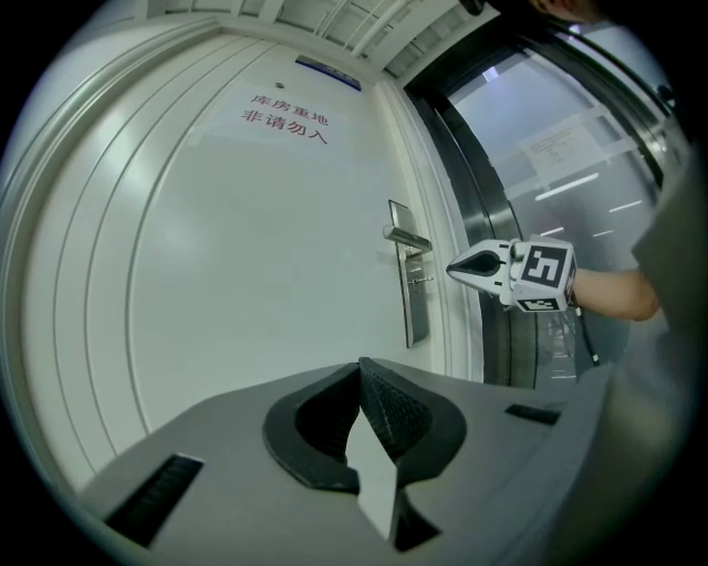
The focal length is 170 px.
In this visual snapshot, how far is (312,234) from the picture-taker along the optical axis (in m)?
0.249

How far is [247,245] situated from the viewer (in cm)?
19.3

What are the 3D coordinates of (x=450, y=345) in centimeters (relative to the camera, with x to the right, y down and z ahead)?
(22.0, 15.3, 35.0)

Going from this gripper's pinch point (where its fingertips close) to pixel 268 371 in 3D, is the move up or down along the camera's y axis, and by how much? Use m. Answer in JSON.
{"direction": "down", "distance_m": 0.062}

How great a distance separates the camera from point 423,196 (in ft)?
1.360

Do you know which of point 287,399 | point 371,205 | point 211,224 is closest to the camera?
point 287,399

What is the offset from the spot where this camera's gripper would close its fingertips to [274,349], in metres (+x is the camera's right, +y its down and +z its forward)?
(-0.113, 0.035, 0.080)

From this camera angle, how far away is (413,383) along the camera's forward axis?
74mm

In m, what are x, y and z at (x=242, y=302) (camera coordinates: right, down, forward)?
(-0.141, 0.026, 0.180)

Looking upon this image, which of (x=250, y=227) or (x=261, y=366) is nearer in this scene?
(x=261, y=366)

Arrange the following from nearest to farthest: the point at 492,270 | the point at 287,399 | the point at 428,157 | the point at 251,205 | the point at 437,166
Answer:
the point at 287,399
the point at 251,205
the point at 492,270
the point at 428,157
the point at 437,166

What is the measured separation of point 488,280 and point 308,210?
310mm

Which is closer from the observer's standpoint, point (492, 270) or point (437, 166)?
point (492, 270)

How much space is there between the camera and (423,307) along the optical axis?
0.356 meters

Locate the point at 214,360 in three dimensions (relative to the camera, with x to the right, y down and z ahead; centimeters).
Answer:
(-16.8, 9.4, 14.7)

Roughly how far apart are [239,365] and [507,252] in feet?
1.337

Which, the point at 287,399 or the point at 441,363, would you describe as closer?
the point at 287,399

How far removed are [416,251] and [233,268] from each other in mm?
333

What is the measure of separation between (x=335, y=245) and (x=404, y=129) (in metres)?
0.576

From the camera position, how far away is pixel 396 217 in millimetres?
370

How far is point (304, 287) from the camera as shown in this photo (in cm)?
22.8

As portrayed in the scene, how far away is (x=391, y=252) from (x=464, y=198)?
1.753 ft

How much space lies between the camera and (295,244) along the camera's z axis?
23.1 cm

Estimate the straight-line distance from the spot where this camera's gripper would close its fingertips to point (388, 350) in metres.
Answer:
0.201

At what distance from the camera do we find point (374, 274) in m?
0.303

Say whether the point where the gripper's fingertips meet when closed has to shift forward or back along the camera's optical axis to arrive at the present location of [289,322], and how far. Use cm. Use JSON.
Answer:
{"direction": "forward", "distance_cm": 9.7}

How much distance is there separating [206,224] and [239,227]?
45mm
